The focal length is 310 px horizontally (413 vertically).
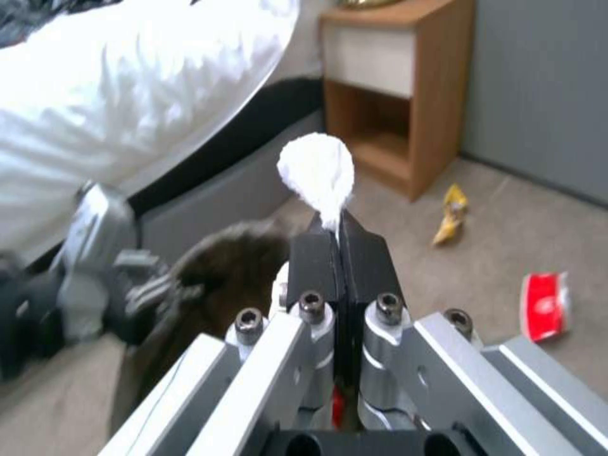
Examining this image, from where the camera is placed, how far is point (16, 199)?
2.235ft

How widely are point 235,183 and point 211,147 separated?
11.4 cm

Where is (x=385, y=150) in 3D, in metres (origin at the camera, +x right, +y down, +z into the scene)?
(0.316, -0.227, 1.197)

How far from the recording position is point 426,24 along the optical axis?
2.703 ft

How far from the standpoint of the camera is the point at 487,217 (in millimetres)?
931

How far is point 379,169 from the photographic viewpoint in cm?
114.1

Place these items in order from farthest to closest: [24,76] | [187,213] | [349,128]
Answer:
[349,128], [187,213], [24,76]

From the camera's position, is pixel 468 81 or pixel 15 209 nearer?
pixel 15 209

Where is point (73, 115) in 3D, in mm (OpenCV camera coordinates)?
(-531, -195, 707)

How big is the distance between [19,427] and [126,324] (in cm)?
75.1

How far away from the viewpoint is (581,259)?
2.512 feet

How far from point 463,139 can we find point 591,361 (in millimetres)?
719

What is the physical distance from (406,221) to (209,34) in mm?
717

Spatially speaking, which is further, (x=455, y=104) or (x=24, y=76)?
(x=455, y=104)

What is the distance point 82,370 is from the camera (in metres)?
0.809

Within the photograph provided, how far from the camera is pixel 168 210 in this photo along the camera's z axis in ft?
2.990

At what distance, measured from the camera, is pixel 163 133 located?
0.825 meters

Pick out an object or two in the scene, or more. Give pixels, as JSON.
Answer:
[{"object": "white tissue", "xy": [316, 170]}]
